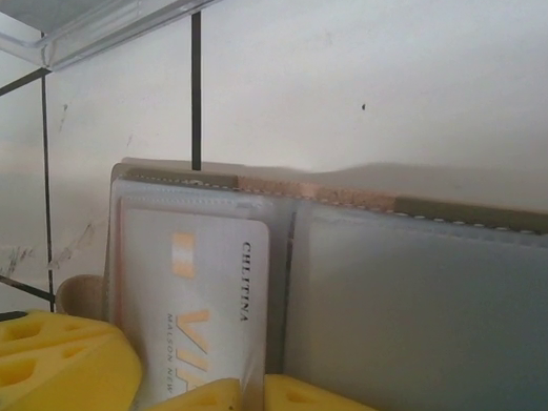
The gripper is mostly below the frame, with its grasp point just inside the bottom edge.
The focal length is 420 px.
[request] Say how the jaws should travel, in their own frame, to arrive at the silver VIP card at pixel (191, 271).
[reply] 0.015 metres left / 0.020 metres up / 0.022 metres forward
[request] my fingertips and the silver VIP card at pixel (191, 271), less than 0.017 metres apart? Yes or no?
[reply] no
